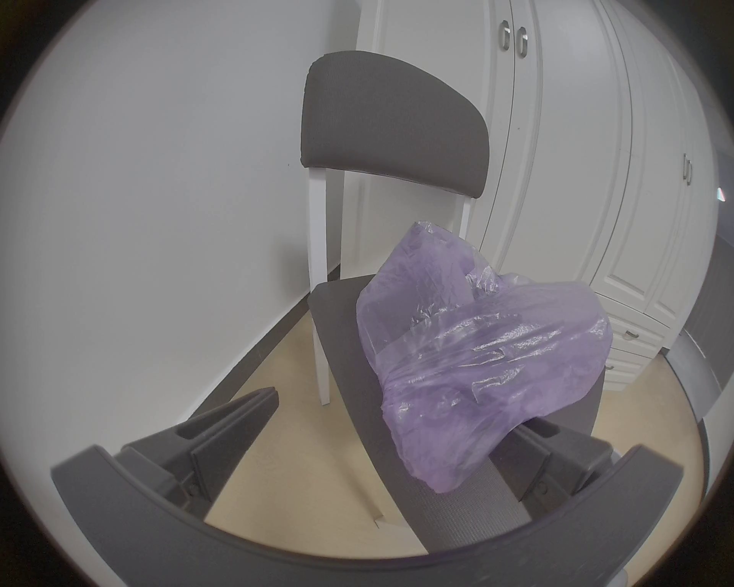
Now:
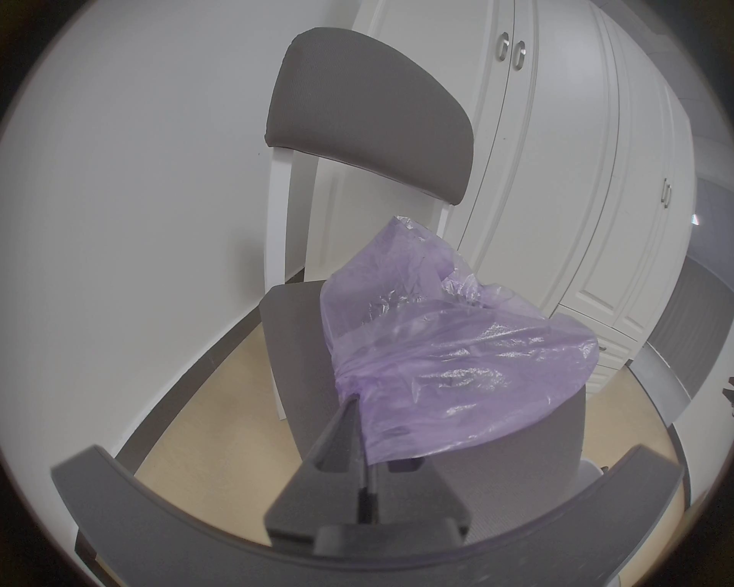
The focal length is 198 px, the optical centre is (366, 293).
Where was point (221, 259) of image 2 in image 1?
[264, 263]
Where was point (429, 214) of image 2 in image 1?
[452, 210]
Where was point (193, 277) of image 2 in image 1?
[241, 281]
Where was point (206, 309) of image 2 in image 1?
[253, 308]
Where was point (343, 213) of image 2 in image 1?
[372, 214]
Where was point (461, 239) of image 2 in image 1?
[485, 230]
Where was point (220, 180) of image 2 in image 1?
[257, 192]
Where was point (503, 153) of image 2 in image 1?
[519, 142]
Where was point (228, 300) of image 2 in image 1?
[272, 300]
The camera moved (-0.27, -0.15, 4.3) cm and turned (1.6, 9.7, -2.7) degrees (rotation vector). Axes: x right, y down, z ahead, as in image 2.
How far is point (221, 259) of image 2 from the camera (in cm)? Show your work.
Same point in image 1: (264, 263)
Lens distortion: too large to triangulate
Depth by eye: about 48.2 cm
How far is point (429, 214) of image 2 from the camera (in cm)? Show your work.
Same point in image 1: (452, 210)
Lens distortion: too large to triangulate
Depth by eye: about 43.9 cm
